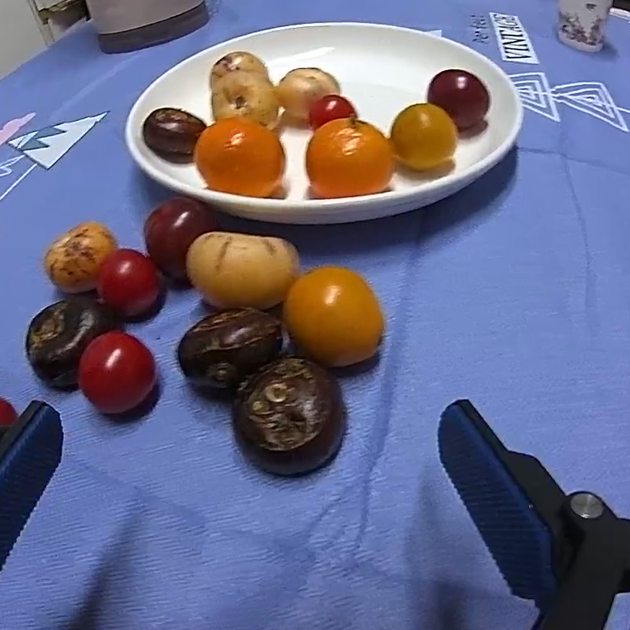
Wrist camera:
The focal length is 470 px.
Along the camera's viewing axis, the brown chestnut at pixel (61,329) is 7.8in out.
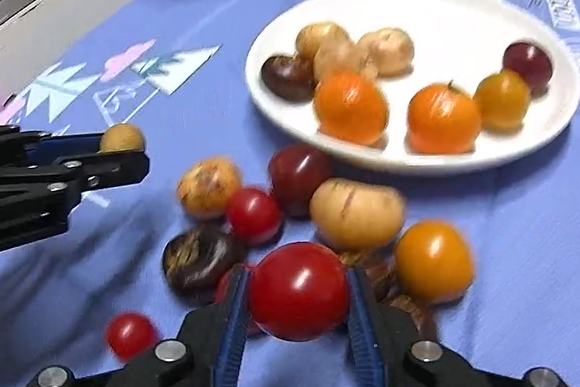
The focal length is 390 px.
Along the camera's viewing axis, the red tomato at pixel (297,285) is 4.1in out.
